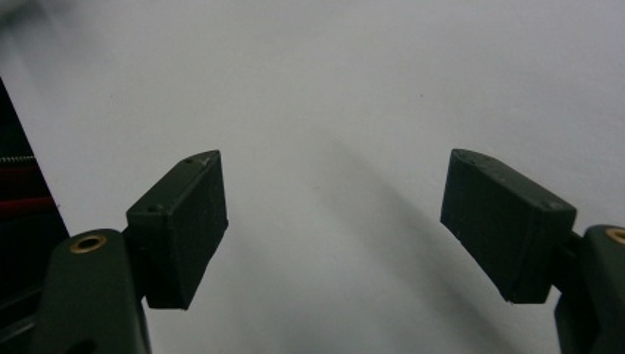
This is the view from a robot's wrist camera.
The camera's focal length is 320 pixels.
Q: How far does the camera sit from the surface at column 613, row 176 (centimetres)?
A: 11.8 centimetres
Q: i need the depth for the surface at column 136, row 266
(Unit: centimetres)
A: 6.9 centimetres
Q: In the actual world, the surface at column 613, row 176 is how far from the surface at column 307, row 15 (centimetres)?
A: 17.3 centimetres
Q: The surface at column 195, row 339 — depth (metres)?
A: 0.141 metres
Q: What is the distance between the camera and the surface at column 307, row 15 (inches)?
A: 7.8 inches
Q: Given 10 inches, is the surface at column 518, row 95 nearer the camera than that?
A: Yes
